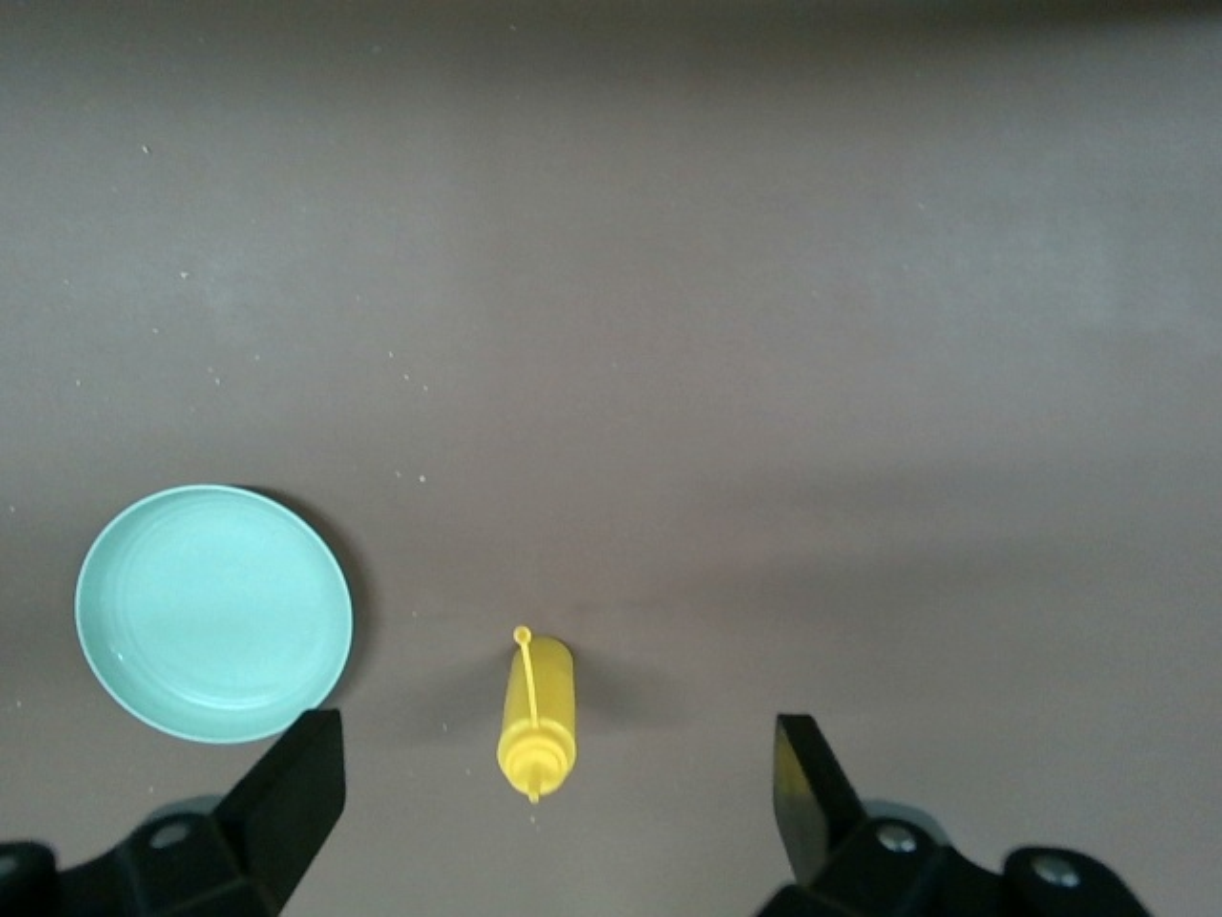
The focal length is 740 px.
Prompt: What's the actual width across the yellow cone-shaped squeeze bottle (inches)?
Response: 1.7

